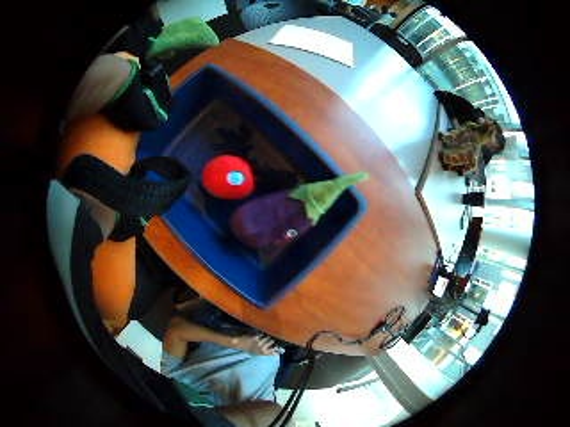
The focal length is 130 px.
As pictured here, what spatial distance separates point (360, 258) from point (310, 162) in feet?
0.915

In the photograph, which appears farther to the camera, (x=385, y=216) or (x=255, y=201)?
(x=385, y=216)

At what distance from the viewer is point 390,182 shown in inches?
12.48

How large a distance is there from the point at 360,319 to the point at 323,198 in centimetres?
47.6

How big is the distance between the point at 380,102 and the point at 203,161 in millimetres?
533

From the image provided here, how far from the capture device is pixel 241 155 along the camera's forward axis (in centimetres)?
25.7

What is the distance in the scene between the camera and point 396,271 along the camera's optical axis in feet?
1.114

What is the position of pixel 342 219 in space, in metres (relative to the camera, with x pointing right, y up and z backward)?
(0.088, -0.023, -0.211)

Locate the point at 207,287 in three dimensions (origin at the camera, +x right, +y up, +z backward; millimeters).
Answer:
(-201, -202, -265)

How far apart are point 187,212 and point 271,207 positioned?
170 mm

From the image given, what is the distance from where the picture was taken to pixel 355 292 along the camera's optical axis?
0.319 metres

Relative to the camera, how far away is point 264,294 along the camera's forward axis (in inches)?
7.92

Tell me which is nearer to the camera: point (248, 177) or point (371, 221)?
point (248, 177)

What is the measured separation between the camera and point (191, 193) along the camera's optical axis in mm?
245

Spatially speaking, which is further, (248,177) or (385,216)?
(385,216)

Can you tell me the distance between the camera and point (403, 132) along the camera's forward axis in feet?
1.112

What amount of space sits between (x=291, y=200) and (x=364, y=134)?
0.288m

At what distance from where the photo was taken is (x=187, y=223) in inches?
7.70

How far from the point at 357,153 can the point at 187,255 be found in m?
0.477

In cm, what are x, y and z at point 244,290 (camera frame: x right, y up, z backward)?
(-6.9, -13.3, -18.2)

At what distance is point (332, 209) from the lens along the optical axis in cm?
26.4
